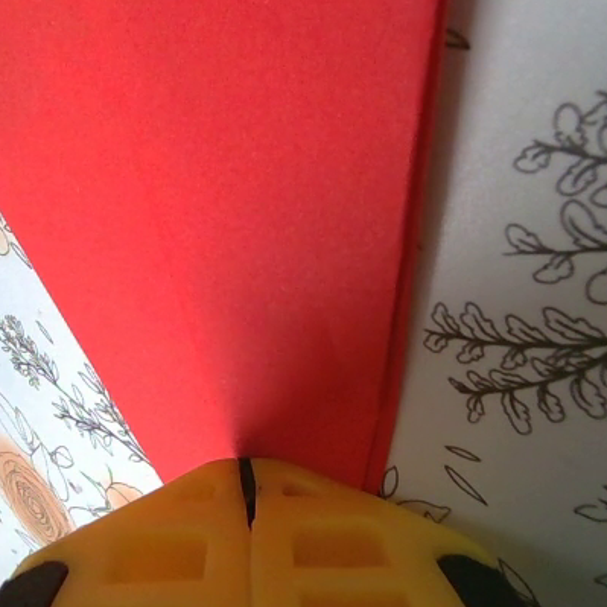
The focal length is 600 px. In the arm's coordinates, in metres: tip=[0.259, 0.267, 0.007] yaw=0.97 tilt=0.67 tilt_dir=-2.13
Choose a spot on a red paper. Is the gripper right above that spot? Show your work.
Red paper: at (184, 84)
Spot straight below the gripper: (258, 482)
Gap right in the picture: about -0.008 m
Gap up in the picture: about 0.061 m
Picture right, in the arm's axes = (cos(yaw), sin(yaw)) = (cos(0.97), sin(0.97)) = (0.565, 0.825)
Picture up, in the arm's axes = (-sin(yaw), cos(yaw)) = (-0.825, 0.565)
Move = gap right * picture right + gap up * picture up = -0.008 * (0.565, 0.825) + 0.061 * (-0.825, 0.565) = (-0.055, 0.028) m
New position = tip + move = (0.259, 0.267) + (-0.055, 0.028) = (0.204, 0.295) m
Length of the move = sqrt((-0.055)^2 + 0.028^2) = 0.062 m
Lined up (within 0.02 m)? 0.062 >= 0.02, so no
